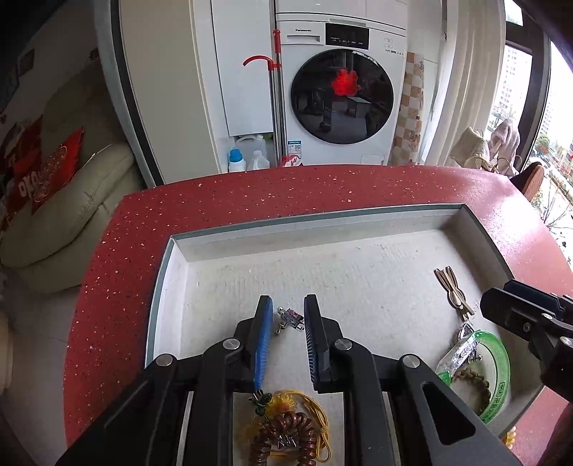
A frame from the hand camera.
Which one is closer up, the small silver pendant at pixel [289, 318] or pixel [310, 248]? The small silver pendant at pixel [289, 318].
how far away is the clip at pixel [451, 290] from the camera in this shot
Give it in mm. 154 mm.
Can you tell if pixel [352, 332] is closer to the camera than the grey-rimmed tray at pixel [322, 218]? Yes.
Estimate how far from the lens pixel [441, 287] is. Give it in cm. 15.9 cm.
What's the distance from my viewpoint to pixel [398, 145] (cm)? 107.8 cm.
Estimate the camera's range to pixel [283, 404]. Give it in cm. 10.1 cm.
